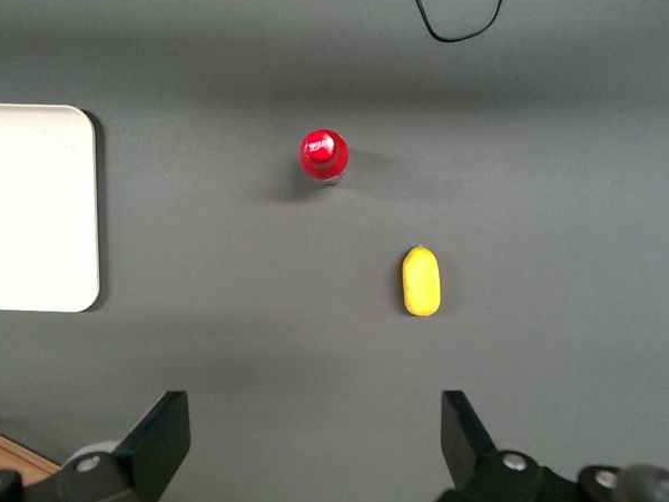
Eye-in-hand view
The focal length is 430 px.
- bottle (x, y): [325, 158]
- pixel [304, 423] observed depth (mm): 588
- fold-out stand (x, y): not in the image
